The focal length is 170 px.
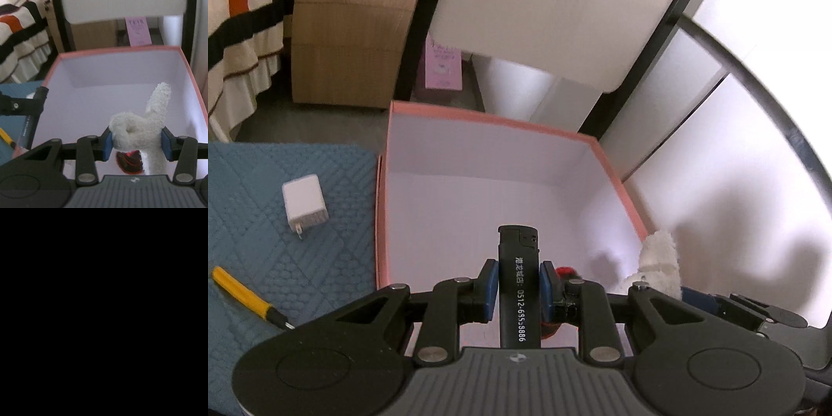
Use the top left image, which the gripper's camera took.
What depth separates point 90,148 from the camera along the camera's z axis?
8.6 cm

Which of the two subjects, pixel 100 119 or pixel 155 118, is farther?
pixel 100 119

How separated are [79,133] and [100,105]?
0.09m

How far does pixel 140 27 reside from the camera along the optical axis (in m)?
1.10

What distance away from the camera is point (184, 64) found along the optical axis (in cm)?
31.4

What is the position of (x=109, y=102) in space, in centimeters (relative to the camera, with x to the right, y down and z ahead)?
(1.5, -0.4, 42.4)

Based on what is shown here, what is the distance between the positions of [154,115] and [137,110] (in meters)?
0.26

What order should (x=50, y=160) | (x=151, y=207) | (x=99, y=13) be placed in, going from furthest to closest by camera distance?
(x=99, y=13)
(x=50, y=160)
(x=151, y=207)

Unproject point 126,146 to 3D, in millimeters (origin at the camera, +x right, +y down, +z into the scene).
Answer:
(16, 32, 122)

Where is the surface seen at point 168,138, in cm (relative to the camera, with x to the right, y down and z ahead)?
(4.2, 2.3, 10.3)

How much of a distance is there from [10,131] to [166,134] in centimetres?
45.5

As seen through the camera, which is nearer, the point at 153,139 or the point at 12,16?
the point at 153,139

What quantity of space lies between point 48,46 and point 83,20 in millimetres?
799

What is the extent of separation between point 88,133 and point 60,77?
0.494ft

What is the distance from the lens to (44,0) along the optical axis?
0.81m

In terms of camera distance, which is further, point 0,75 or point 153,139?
point 0,75

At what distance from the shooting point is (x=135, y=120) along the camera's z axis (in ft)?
0.44

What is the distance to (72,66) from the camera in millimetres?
418

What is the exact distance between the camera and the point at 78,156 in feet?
0.26

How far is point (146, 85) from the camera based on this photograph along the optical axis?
43.5 centimetres

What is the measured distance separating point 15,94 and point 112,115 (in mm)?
361

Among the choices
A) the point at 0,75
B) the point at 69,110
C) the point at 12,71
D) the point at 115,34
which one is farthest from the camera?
the point at 115,34

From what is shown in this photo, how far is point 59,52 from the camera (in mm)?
1102
